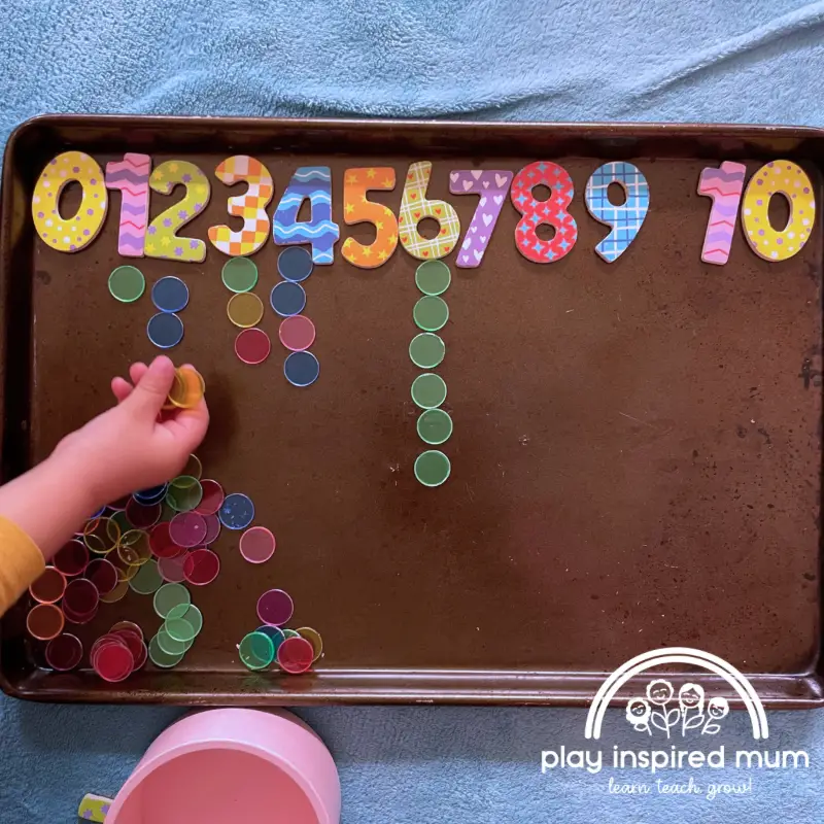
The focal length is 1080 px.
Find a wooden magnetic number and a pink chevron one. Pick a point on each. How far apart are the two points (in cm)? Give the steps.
Wooden magnetic number: pixel (131, 201), depth ≈ 58.6 cm
Pink chevron one: pixel (721, 208), depth ≈ 58.9 cm
Difference in the image plane ≈ 32.1 cm
Depth difference = 58.9 - 58.6 = 0.3 cm
Straight-line distance = √(difference in the image plane² + depth difference²) = √(32.1² + 0.3²) = 32.1 cm
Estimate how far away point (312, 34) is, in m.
0.607
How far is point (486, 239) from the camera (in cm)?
59.0
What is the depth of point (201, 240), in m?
0.587
